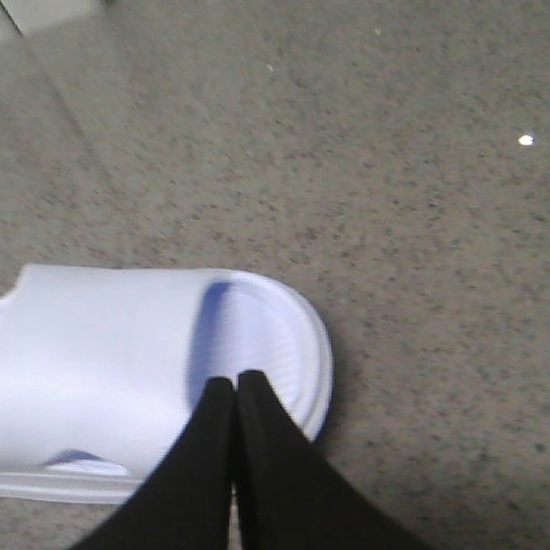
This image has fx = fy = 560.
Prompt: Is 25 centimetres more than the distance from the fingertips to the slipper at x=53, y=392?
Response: yes

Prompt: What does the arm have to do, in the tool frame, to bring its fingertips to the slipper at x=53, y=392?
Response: 6.3 centimetres to the left, 4.0 centimetres down and 7.0 centimetres forward

